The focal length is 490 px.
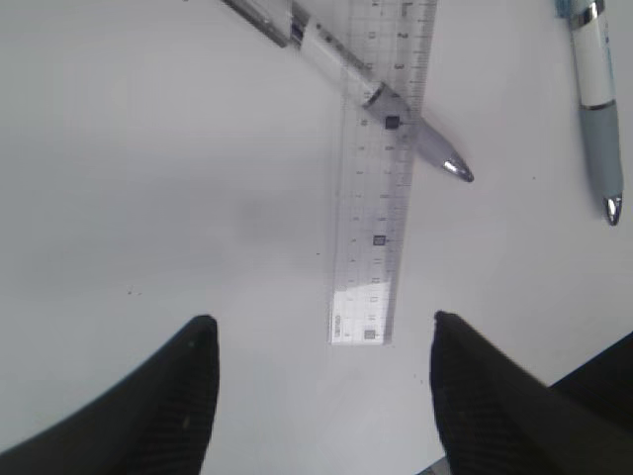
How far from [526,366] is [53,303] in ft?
0.72

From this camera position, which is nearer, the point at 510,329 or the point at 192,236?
the point at 192,236

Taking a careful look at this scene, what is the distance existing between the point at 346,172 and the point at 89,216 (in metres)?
0.10

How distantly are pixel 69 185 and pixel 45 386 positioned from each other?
0.314 feet

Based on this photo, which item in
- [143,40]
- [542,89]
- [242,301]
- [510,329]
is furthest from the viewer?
[510,329]

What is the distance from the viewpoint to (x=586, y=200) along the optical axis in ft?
0.69

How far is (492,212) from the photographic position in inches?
8.18

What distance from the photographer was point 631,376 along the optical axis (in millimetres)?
250

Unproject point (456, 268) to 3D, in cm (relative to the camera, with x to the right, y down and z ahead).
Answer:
(6.2, 2.1, 21.6)

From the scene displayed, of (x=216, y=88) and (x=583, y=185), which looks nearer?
(x=216, y=88)

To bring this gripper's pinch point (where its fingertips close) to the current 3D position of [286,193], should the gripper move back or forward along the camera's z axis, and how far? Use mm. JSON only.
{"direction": "forward", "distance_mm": 75}

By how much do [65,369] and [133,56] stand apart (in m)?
0.14

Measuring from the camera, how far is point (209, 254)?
0.662 ft

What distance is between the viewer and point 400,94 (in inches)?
7.18

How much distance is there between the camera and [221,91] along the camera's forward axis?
0.18 meters

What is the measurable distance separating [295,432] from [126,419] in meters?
0.18

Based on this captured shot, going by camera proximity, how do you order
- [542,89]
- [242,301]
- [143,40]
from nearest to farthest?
[143,40] → [542,89] → [242,301]

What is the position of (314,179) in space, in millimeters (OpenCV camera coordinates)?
(-1, -17, 194)

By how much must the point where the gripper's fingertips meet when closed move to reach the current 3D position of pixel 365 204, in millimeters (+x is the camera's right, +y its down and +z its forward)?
(18, -39, 80)

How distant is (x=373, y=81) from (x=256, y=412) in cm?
16.1

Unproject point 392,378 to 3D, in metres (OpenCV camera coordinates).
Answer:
(0.036, 0.076, 0.235)

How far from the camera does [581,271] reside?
0.734 ft

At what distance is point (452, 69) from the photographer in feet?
0.60

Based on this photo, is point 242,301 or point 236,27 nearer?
point 236,27

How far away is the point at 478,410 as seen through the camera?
91 mm

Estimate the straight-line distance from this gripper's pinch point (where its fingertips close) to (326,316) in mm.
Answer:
99

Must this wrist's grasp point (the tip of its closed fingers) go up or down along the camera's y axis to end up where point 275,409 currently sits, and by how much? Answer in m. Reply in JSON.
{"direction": "down", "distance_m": 0.058}
